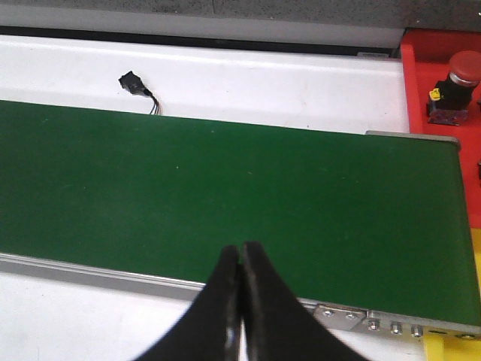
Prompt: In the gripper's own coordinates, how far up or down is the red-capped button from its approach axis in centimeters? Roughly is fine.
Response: Up by 4 centimetres

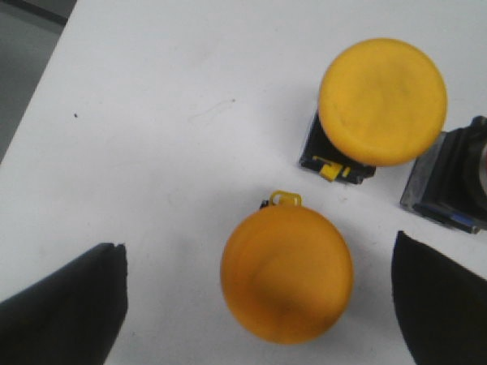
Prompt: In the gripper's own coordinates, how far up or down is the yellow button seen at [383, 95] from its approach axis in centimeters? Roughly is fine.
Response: Up by 5 centimetres

